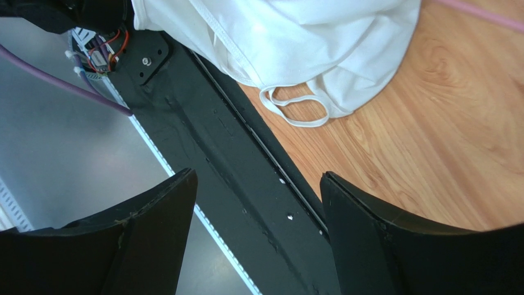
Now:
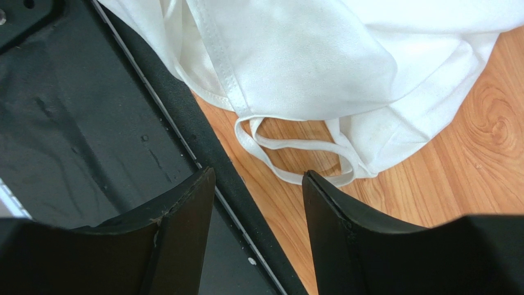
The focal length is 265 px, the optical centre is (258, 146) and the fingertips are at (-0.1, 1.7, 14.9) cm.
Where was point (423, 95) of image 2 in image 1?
[361, 54]
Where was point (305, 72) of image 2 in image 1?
[284, 57]
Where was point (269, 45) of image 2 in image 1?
[264, 47]
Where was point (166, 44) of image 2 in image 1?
[216, 57]
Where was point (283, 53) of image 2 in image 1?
[272, 49]
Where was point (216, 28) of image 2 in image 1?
[234, 44]
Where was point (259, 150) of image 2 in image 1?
[276, 108]
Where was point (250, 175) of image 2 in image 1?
[274, 125]
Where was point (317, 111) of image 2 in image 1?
[298, 77]
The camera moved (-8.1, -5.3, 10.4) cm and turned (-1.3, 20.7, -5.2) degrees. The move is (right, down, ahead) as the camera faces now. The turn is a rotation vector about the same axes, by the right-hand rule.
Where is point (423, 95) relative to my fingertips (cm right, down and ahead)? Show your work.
In image 1: (361, 54)
Lens distortion: small
With the camera's turn undone = (361, 54) rotated by (1.3, -20.7, 5.2) degrees = (268, 59)
Disparity in x = 268 − 423 = -155 px
Pixels from centre = 268 − 258 = 10 px
Depth = (focal length × move right − pixels from centre × move ahead) ÷ disparity = (265 × (-8.1) − 10 × 10.4) ÷ (-155) = (-2146.5 − 104) ÷ (-155) = -2250.5 ÷ (-155) = 14.5 cm
Right of the camera = (x − centre x) × depth ÷ focal length = (423 − 258) × 14.5 ÷ 265 = 9.0 cm
Down from the camera = (y − centre y) × depth ÷ focal length = (95 − 146) × 14.5 ÷ 265 = -2.8 cm
From the fingertips = (right, down, depth) − fingertips = (9.0, -2.8, 14.5) − (-0.1, 1.7, 14.9) = (9.1, -4.5, -0.4) cm
Between the fingers? no
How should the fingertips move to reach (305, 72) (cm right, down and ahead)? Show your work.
In image 1: (284, 57)
Lens distortion: small
With the camera's turn undone = (284, 57) rotated by (1.3, -20.7, 5.2) degrees = (195, 46)
Disparity in x = 195 − 305 = -110 px
Pixels from centre = 195 − 258 = -63 px
Depth = (focal length × move right − pixels from centre × move ahead) ÷ disparity = (265 × (-8.1) − (-63) × 10.4) ÷ (-110) = (-2146.5 − (-655.2)) ÷ (-110) = -1491.3 ÷ (-110) = 13.6 cm
Right of the camera = (x − centre x) × depth ÷ focal length = (305 − 258) × 13.6 ÷ 265 = 2.4 cm
Down from the camera = (y − centre y) × depth ÷ focal length = (72 − 146) × 13.6 ÷ 265 = -3.8 cm
From the fingertips = (right, down, depth) − fingertips = (2.4, -3.8, 13.6) − (-0.1, 1.7, 14.9) = (2.5, -5.5, -1.3) cm
Between the fingers? no
